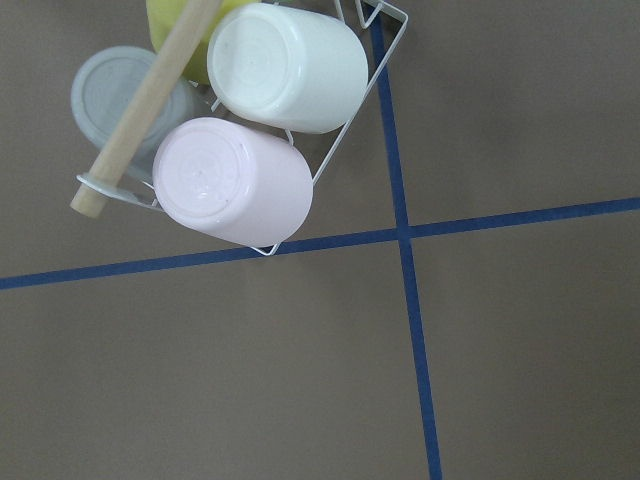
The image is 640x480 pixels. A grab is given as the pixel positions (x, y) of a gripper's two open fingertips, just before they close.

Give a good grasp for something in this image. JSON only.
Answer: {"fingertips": [[228, 259], [246, 114]]}

